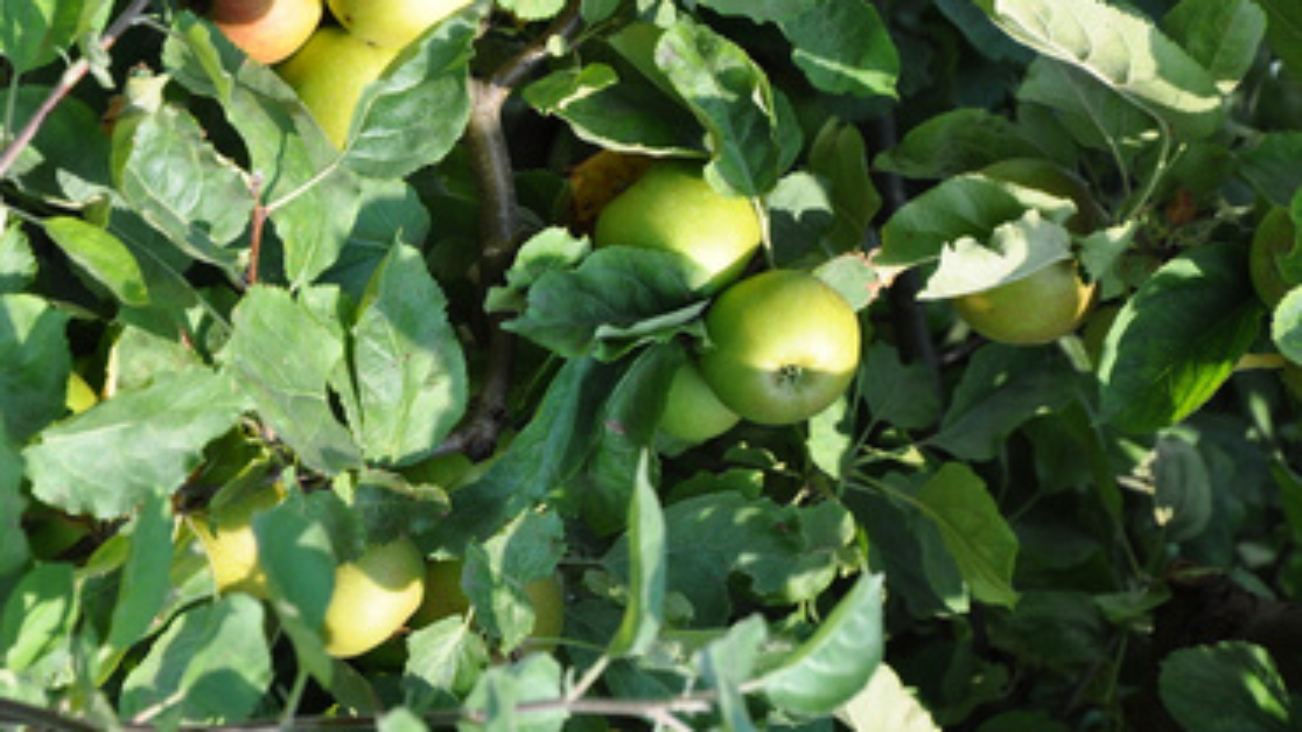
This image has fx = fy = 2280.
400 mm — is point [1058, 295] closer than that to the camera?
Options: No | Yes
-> No
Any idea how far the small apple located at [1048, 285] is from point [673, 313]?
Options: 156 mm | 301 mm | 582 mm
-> 156 mm
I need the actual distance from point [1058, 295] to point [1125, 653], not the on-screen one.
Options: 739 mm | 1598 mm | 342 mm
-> 342 mm
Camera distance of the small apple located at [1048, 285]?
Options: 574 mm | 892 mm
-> 892 mm
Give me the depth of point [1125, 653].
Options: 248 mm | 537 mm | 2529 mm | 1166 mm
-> 1166 mm
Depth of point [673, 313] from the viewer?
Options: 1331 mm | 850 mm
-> 850 mm
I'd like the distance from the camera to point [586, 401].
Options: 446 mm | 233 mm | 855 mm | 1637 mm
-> 855 mm
